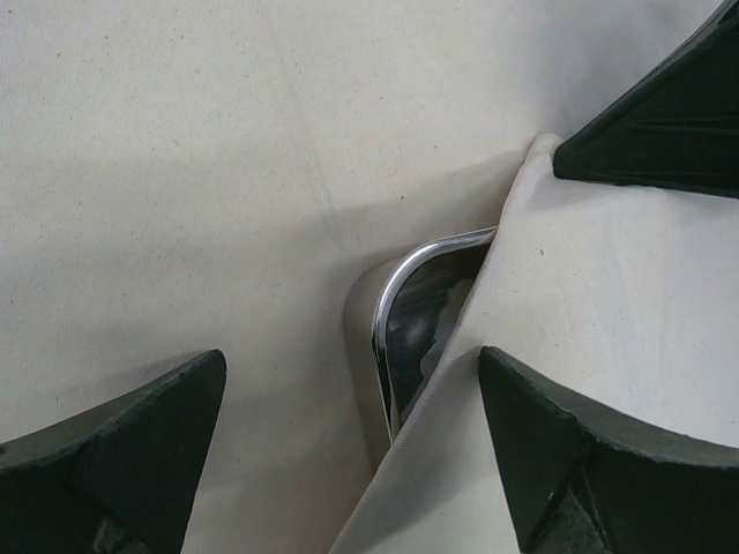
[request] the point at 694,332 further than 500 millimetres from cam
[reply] No
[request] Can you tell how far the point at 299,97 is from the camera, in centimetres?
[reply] 17 centimetres
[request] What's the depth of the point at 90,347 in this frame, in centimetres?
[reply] 14 centimetres
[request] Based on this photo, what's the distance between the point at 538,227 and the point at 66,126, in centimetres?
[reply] 17 centimetres
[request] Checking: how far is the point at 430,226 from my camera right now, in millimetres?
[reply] 193 millimetres
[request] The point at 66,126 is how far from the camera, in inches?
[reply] 5 inches
